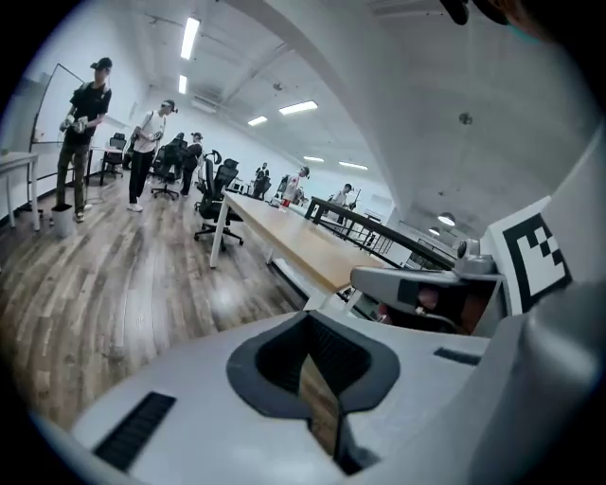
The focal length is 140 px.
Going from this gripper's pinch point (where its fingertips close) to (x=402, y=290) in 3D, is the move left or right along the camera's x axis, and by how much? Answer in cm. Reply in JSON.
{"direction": "right", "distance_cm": 6.7}

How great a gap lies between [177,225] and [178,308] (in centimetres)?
146.2

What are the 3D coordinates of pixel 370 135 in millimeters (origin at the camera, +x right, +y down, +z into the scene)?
(939, -1499, 1665)

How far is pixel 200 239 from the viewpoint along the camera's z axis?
163.9cm

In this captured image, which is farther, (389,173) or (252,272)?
(389,173)

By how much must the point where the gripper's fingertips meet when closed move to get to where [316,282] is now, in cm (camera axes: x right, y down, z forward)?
(3.0, 8.3, 34.2)

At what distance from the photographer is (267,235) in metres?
0.630

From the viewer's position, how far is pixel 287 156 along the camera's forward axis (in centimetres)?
600.4

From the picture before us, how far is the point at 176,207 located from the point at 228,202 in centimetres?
211.6

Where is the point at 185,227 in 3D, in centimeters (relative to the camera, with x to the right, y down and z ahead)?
(-171.9, -18.6, 169.8)

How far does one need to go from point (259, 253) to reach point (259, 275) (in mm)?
530

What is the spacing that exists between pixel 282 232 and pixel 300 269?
0.839 feet

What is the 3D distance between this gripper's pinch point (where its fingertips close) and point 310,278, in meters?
0.372

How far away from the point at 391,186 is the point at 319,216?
283.7cm

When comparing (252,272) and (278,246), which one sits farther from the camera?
(252,272)

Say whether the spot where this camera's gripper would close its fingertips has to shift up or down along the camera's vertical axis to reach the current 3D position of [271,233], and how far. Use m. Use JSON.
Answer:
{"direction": "up", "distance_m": 0.085}

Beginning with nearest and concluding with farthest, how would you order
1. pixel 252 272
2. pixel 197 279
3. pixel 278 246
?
1. pixel 278 246
2. pixel 197 279
3. pixel 252 272

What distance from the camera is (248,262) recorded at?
1682 millimetres

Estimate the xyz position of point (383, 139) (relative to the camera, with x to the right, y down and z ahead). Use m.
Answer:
(1.201, -1.558, 1.767)

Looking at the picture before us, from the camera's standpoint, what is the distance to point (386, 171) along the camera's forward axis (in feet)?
8.409

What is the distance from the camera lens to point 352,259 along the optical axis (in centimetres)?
77.7

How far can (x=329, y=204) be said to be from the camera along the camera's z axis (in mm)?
1478

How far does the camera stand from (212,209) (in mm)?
1519

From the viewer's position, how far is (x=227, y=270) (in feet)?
4.525

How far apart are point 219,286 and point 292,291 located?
757 millimetres

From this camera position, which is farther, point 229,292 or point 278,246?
point 229,292

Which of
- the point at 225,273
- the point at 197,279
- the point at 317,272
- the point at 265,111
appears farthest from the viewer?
the point at 265,111
